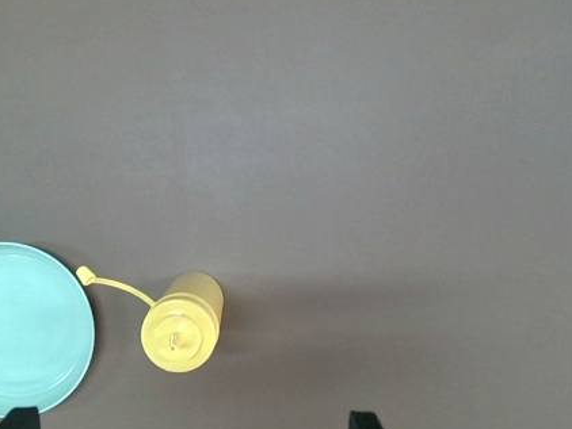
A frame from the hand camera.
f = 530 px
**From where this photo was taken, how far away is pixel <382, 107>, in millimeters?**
Roughly 588 mm.

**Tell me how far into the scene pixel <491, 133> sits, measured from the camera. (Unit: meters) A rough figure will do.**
Pixel <491, 133> sits about 0.60 m away.

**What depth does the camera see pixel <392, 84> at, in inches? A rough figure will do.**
I'd estimate 23 in.

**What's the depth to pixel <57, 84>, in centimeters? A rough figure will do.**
Depth: 57 cm.

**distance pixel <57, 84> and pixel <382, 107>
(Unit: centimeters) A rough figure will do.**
~36 cm

